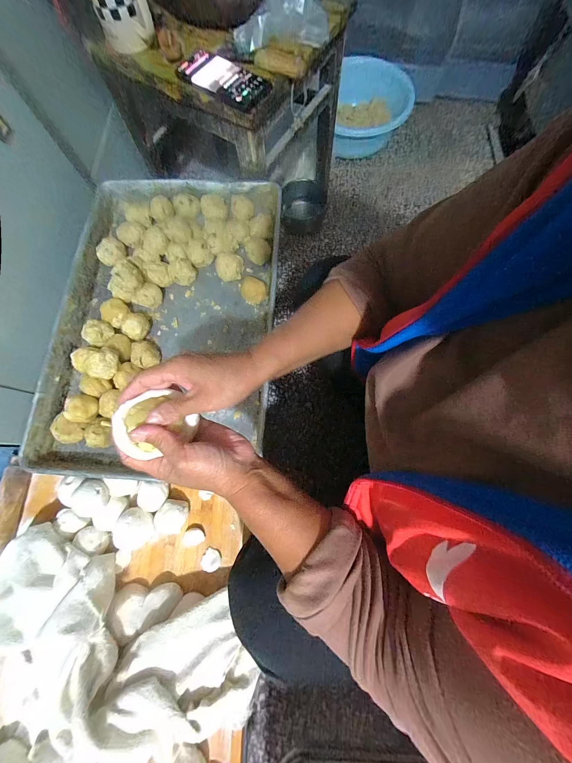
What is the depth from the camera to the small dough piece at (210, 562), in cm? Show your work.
Edge pixels: (210, 547), (210, 573)
Physical size parallel to the image plane ≈ 4.1 cm
Size in pixels = 573 − 547 = 26 px
Focal length ≈ 260 px
Depth = focal length × physical size / size in pixels = 260 × 4.1 / 26 = 41.0 cm
